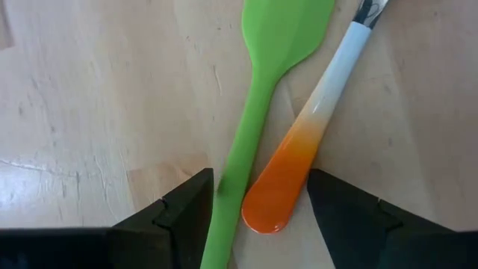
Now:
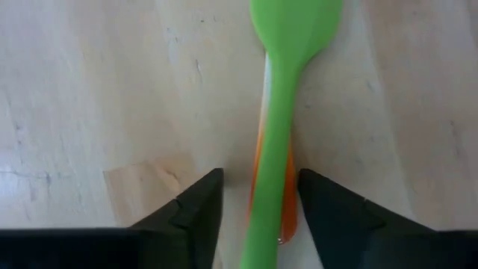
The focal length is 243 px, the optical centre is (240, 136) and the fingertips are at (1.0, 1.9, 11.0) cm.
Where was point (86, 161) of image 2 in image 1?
[111, 160]
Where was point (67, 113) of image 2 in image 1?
[96, 115]
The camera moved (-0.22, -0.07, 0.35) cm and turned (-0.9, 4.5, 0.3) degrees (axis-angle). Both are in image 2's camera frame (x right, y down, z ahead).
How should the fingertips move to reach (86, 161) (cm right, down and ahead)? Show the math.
Same point in image 1: (111, 160)
Lens distortion: small
Without the rotation = (111, 160) rotated by (0.9, -4.5, -0.3) degrees = (86, 158)
Shift in y = 158 − 161 = -3 px, too small to triangulate
Estimated depth ≈ 10.6 cm
Right of the camera = (x − centre x) × depth ÷ focal length = (86 − 240) × 10.6 ÷ 243 = -6.7 cm
Down from the camera = (y − centre y) × depth ÷ focal length = (161 − 136) × 10.6 ÷ 243 = 1.1 cm
From the fingertips = (right, down, depth) − fingertips = (-6.7, 1.1, 10.6) − (1.0, 1.9, 11.0) = (-7.7, -0.8, -0.4) cm
Between the fingers? no
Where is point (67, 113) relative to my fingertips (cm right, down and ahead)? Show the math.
Same point in image 1: (96, 115)
Lens distortion: small
Without the rotation = (96, 115) rotated by (0.9, -4.5, -0.3) degrees = (69, 111)
Shift in x = 69 − 67 = 2 px, too small to triangulate
Estimated depth ≈ 10.5 cm
Right of the camera = (x − centre x) × depth ÷ focal length = (67 − 240) × 10.5 ÷ 243 = -7.5 cm
Down from the camera = (y − centre y) × depth ÷ focal length = (113 − 136) × 10.5 ÷ 243 = -1.0 cm
From the fingertips = (right, down, depth) − fingertips = (-7.5, -1.0, 10.5) − (1.0, 1.9, 11.0) = (-8.5, -2.9, -0.5) cm
Between the fingers? no
